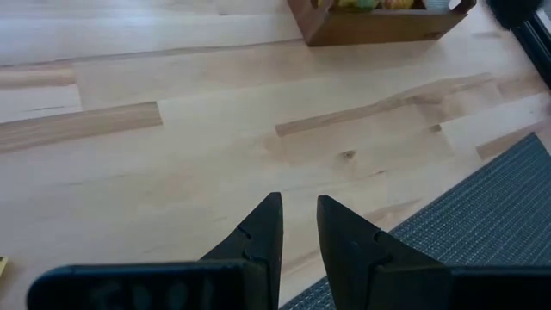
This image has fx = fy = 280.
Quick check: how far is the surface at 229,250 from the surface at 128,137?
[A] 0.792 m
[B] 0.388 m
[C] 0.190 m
C
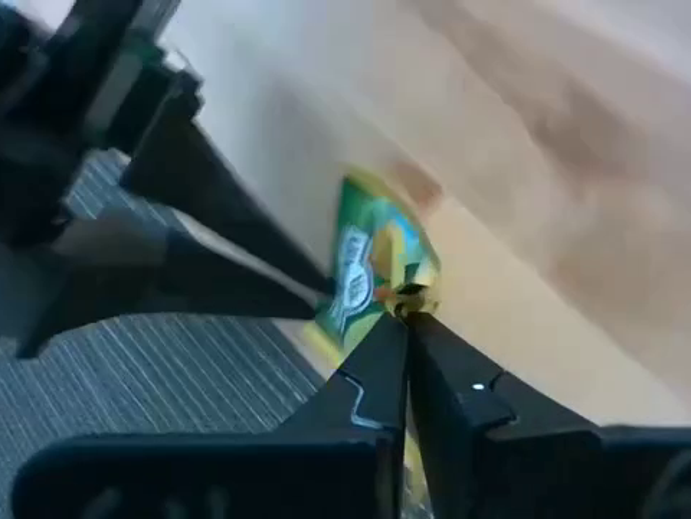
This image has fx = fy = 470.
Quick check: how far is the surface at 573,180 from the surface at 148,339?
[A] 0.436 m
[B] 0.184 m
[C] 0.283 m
B
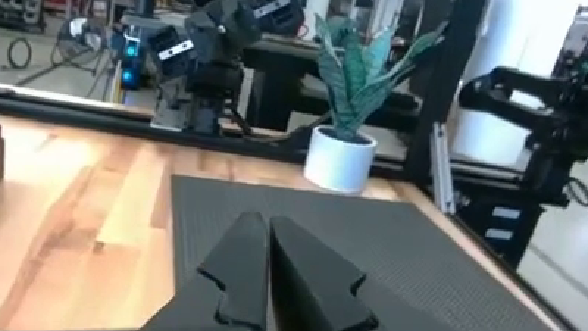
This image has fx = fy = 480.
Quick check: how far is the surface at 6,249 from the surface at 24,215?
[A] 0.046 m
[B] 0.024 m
A
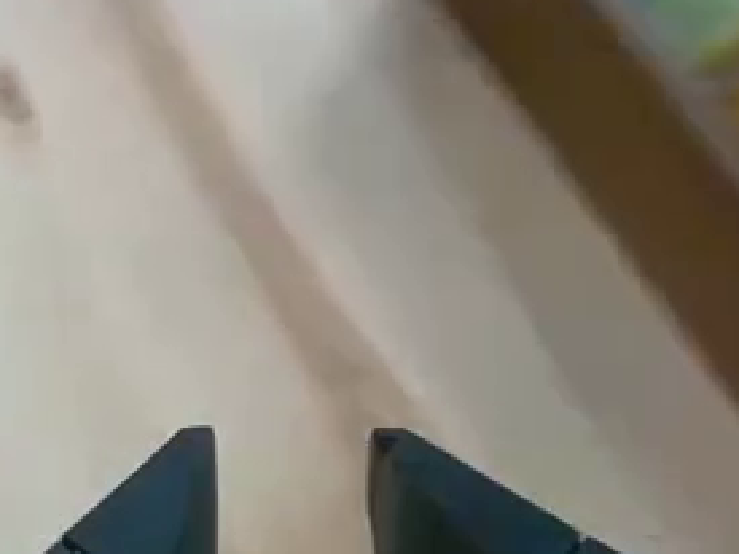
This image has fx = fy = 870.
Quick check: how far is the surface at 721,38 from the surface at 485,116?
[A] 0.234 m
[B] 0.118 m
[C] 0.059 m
C
